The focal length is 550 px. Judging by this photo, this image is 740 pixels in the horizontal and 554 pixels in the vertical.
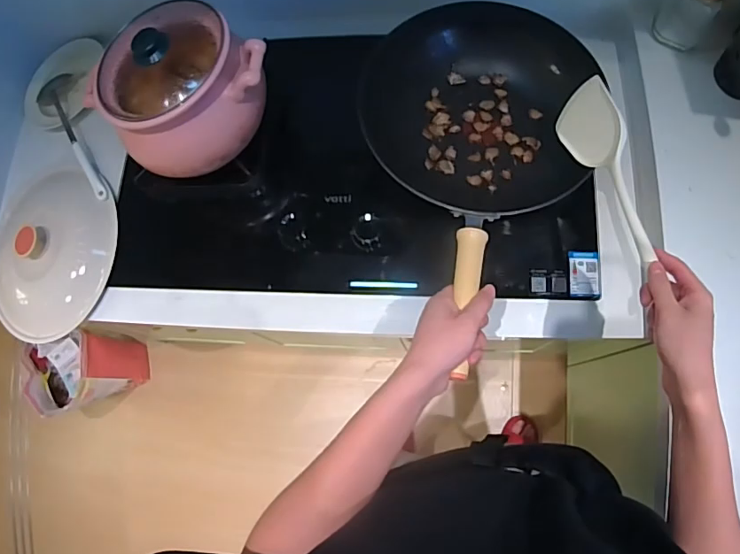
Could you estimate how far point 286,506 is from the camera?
455mm

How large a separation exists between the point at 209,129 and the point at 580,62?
1.604 ft

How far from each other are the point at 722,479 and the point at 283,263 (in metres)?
0.631

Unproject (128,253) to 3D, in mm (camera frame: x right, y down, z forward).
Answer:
(-386, -39, 817)

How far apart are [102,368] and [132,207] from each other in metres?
0.696

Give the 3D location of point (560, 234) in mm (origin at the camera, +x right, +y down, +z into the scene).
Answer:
(270, -63, 750)

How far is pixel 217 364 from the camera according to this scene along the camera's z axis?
147.9 centimetres

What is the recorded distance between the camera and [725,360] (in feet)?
2.062

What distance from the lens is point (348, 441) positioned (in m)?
0.481

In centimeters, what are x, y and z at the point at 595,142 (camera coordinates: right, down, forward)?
(25.9, -15.9, 58.7)

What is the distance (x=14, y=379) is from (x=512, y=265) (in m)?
1.658

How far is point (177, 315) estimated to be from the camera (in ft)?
2.603

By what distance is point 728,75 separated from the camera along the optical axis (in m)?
0.671

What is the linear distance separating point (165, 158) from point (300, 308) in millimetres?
283

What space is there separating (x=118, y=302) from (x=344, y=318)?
361 mm

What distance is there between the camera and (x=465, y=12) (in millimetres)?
699

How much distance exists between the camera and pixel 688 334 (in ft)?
1.405

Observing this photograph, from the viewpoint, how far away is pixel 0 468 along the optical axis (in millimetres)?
1519
